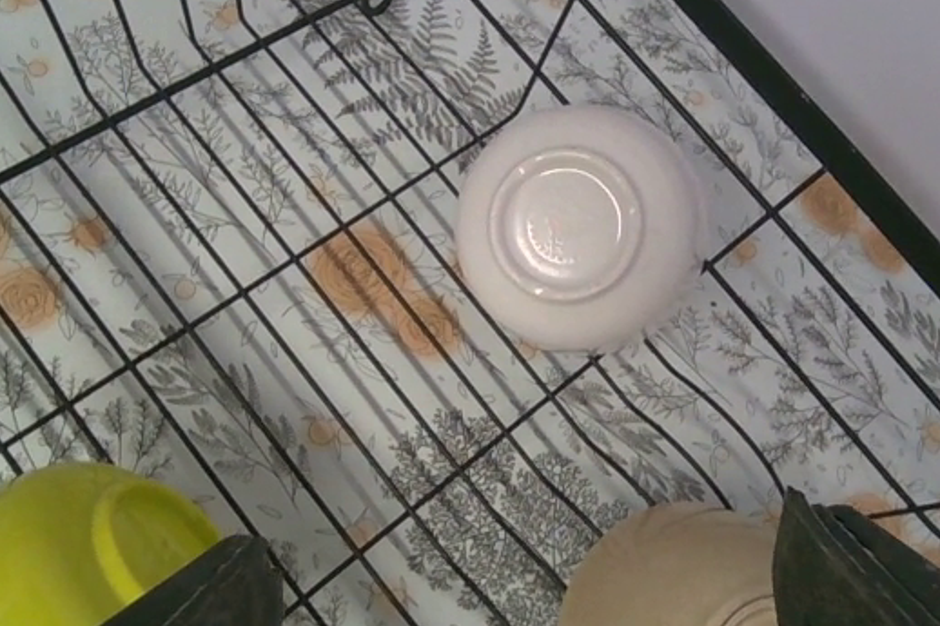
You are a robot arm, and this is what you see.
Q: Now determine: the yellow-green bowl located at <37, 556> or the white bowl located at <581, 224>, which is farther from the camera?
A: The white bowl.
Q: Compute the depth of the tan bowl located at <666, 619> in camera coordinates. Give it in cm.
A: Estimated at 26.2 centimetres.
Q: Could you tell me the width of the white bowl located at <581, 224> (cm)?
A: roughly 9.9 centimetres
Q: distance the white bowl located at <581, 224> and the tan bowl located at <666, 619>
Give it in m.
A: Around 0.145 metres, point to point.
